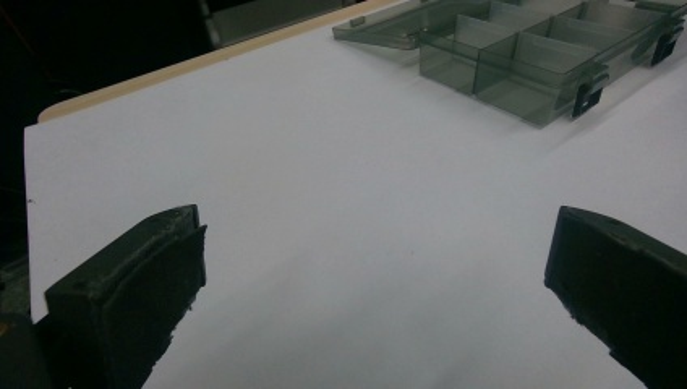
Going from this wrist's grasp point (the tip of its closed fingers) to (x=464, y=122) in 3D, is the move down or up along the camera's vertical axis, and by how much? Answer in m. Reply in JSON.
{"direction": "up", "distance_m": 0.063}

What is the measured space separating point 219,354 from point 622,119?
307mm

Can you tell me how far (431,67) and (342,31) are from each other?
140 millimetres

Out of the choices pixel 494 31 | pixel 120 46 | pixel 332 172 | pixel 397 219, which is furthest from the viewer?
pixel 120 46

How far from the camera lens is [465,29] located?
0.318 meters

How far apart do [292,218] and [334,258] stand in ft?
0.138

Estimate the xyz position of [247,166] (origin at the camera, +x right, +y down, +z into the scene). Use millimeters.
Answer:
(-72, -21, 261)

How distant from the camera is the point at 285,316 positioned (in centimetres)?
17.3

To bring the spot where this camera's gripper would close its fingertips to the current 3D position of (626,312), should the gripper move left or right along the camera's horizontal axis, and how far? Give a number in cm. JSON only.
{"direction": "right", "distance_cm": 4.7}

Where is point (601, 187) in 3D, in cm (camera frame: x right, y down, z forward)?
(15.7, -0.5, 21.2)

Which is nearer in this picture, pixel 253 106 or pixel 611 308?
pixel 611 308

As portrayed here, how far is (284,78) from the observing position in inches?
13.96

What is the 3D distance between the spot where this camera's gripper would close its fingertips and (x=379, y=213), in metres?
0.103

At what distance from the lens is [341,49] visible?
15.42 inches

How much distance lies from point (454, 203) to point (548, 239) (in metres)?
0.053

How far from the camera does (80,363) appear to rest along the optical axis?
5.6 centimetres

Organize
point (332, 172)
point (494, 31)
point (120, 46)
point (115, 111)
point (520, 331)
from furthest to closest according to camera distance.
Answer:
point (120, 46), point (115, 111), point (494, 31), point (332, 172), point (520, 331)

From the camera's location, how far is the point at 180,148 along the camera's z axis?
286 millimetres

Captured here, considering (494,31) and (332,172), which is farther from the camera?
(494,31)

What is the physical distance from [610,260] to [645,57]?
33.4 centimetres

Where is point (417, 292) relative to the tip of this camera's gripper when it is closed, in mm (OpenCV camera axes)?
(27, 41, 62)

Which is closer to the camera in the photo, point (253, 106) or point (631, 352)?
point (631, 352)

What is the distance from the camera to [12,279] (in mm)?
936

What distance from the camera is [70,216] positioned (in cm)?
24.2

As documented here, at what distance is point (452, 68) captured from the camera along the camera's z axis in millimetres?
297

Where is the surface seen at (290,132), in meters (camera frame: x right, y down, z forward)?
(-0.043, -0.051, 0.286)

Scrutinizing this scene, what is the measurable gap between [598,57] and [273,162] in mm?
239
